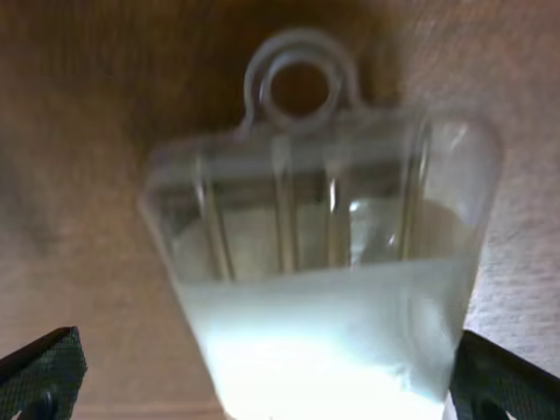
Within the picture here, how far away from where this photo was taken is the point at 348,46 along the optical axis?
92 millimetres

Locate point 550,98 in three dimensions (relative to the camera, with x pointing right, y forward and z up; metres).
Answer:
(0.070, 0.101, 0.029)

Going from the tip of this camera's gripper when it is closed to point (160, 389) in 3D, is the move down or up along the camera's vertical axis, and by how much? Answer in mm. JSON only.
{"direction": "down", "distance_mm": 33}

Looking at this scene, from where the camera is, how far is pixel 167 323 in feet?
0.41

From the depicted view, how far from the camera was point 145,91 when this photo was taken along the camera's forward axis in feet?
0.31

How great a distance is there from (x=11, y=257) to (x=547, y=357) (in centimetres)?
18.7

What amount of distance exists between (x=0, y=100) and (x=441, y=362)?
12.6cm

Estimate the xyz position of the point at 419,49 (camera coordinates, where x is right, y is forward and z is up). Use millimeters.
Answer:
(34, 94, 39)

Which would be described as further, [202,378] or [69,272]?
[202,378]

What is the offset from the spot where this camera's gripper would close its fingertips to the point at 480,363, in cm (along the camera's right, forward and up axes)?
(4.8, -1.2, 0.2)

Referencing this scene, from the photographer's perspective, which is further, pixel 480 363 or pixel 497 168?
pixel 497 168

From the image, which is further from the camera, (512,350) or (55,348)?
(512,350)

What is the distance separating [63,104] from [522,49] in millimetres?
115

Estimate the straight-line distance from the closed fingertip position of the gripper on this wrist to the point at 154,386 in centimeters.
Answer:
6.9

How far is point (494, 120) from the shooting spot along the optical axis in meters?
0.10

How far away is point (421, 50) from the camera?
0.09 m

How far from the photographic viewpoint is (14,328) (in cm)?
12.4

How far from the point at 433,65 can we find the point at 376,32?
1.7cm

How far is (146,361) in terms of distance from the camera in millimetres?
133

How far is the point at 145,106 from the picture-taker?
0.311 ft

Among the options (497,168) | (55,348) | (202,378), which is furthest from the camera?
(202,378)

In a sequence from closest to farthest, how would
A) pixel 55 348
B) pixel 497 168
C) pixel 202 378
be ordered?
pixel 55 348
pixel 497 168
pixel 202 378

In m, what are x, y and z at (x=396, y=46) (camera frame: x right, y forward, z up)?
(0.028, 0.093, 0.040)

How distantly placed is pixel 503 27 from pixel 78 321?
0.490 ft

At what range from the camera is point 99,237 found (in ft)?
0.36

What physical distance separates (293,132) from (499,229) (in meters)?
0.07

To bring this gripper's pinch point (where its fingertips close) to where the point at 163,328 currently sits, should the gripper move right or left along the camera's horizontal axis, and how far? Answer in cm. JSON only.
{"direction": "left", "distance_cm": 3.4}
